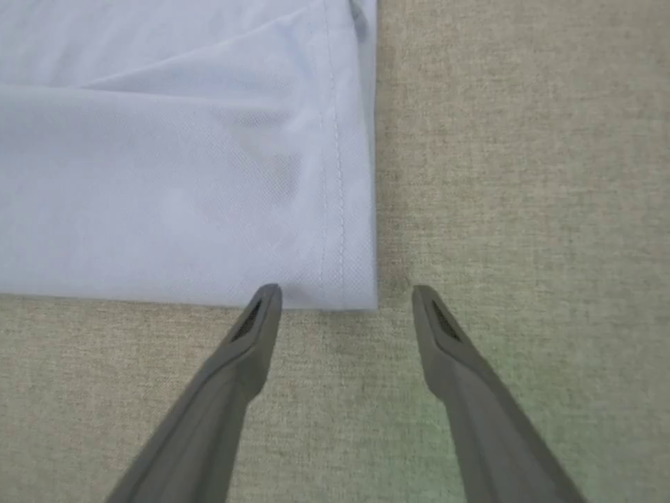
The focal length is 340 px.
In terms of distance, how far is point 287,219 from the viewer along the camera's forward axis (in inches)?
4.90

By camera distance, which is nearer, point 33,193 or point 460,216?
point 460,216

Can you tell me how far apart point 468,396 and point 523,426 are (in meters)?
0.01

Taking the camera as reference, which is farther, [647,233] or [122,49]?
[122,49]

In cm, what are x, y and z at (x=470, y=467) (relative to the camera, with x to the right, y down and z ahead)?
(2.6, 4.1, 6.4)

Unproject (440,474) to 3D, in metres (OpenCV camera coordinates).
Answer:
(0.034, 0.072, 0.108)

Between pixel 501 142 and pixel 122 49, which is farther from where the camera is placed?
pixel 122 49

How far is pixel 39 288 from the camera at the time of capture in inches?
5.64

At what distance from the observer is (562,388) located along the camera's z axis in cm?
10.4

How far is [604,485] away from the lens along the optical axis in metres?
0.10

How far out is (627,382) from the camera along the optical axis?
3.98 inches

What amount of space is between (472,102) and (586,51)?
0.165 ft

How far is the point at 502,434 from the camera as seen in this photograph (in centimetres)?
6.1

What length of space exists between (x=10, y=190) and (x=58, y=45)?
8.6 cm

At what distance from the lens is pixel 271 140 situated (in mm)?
132

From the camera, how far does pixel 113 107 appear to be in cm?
14.4

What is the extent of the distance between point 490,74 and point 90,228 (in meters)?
0.17

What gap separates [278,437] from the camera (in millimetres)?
120

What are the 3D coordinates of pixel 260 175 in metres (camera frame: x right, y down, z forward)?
(-0.028, -0.028, 0.130)

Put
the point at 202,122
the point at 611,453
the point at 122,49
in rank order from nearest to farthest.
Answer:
the point at 611,453, the point at 202,122, the point at 122,49

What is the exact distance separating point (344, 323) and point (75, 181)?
0.13 m

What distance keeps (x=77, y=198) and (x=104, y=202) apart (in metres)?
0.01

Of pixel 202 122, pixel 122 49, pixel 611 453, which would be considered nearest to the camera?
pixel 611 453
